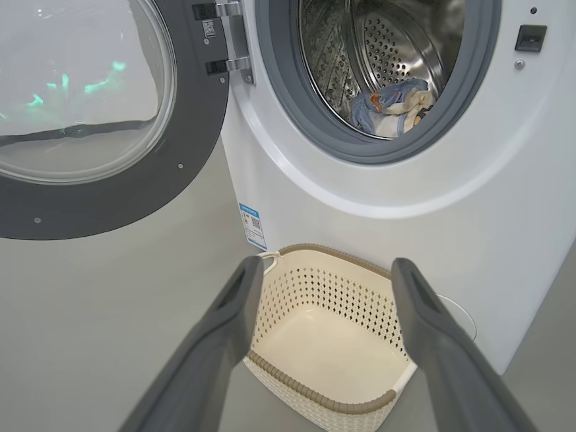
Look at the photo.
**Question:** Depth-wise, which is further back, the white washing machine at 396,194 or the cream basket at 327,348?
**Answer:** the cream basket

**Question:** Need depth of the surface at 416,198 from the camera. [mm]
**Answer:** approximately 413 millimetres

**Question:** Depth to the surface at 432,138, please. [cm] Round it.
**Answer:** approximately 37 centimetres

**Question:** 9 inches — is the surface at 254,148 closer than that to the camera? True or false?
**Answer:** false

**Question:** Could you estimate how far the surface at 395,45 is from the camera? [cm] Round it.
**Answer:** approximately 63 centimetres

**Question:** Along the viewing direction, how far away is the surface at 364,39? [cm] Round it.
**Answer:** approximately 65 centimetres

